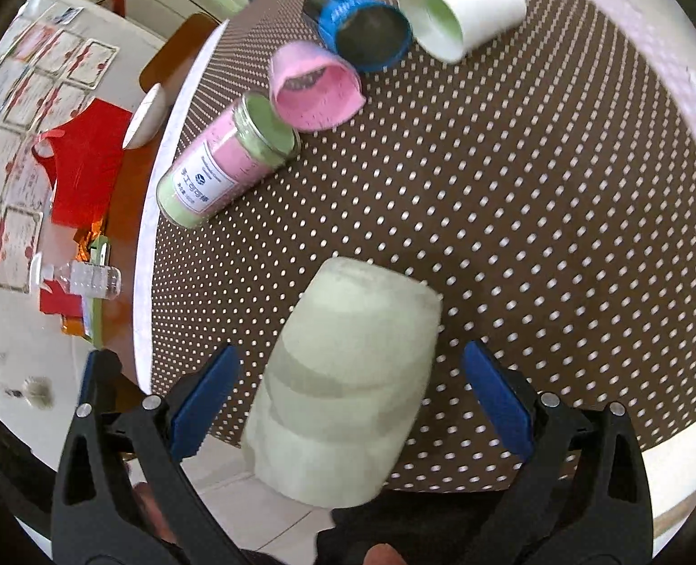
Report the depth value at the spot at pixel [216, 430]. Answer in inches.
It's roughly 8.8in from the lens.
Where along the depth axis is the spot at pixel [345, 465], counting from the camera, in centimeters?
Close to 10.3cm.
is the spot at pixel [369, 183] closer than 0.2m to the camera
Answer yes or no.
Yes.
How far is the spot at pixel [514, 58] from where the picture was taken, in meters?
That's 0.126m.
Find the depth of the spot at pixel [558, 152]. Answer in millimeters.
Looks like 116mm.
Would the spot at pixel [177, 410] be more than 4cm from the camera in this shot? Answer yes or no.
Yes.
